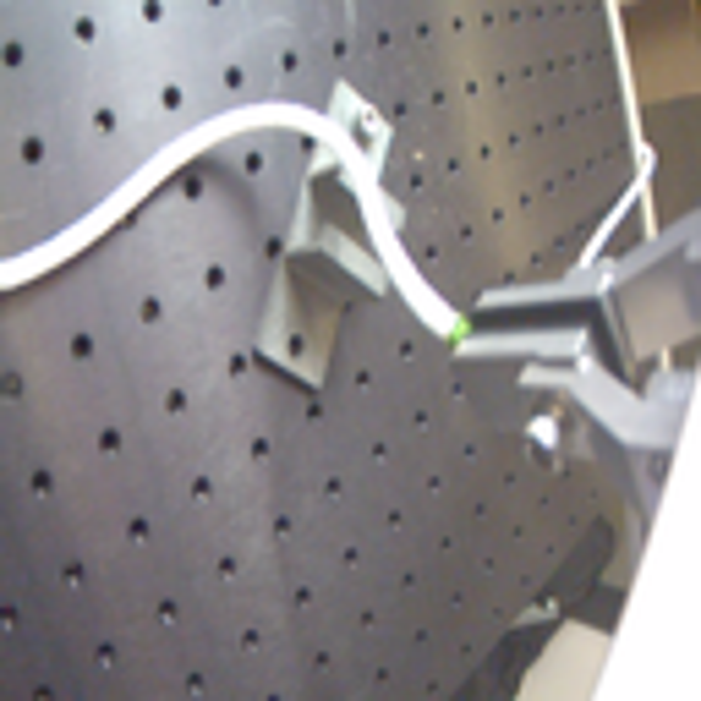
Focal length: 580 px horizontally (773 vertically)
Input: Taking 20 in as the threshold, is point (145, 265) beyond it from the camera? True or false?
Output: False.
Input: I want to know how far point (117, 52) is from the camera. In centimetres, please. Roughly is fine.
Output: 17 cm or so.
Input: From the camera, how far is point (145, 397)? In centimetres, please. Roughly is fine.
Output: Around 18 cm.
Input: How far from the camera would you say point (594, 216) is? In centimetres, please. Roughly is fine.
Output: Roughly 34 cm.
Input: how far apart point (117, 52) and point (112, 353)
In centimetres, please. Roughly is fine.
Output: About 8 cm, straight-line.
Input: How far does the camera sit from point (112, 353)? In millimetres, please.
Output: Depth: 176 mm.
